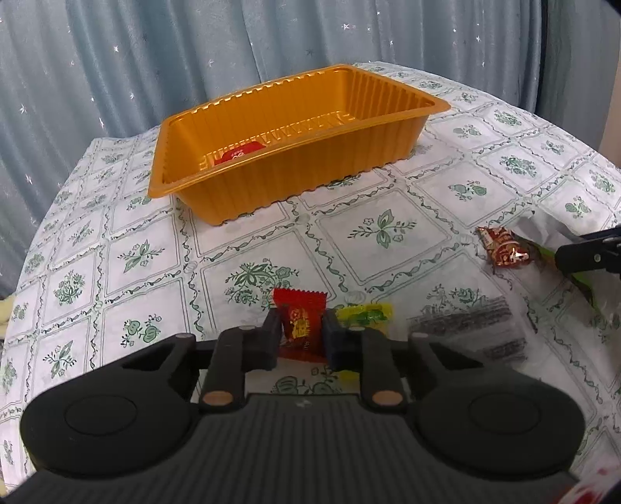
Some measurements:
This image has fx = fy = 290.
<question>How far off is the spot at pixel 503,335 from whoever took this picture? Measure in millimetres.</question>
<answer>121 millimetres.</answer>
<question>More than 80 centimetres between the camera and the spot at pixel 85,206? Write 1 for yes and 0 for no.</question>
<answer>0</answer>
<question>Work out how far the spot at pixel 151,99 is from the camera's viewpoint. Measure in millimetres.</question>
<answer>566 millimetres.</answer>
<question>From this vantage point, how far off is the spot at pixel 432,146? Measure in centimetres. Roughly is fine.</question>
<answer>29 centimetres.</answer>
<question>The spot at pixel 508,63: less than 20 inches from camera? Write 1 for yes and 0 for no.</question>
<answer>0</answer>
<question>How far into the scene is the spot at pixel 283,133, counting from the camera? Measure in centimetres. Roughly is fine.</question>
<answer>36 centimetres.</answer>
